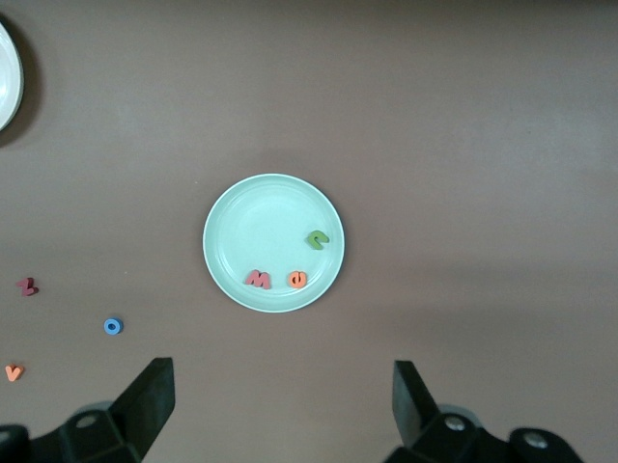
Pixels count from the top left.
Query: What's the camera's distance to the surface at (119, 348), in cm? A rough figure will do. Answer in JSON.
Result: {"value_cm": 58}
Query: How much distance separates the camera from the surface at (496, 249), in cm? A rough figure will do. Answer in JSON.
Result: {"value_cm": 54}
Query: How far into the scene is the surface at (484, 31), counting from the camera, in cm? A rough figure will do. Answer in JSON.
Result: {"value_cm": 50}
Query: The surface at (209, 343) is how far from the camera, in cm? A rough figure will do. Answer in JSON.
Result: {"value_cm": 57}
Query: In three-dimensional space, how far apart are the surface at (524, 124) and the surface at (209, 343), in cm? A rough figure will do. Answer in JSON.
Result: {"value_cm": 56}
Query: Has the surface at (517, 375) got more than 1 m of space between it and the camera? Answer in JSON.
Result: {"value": false}
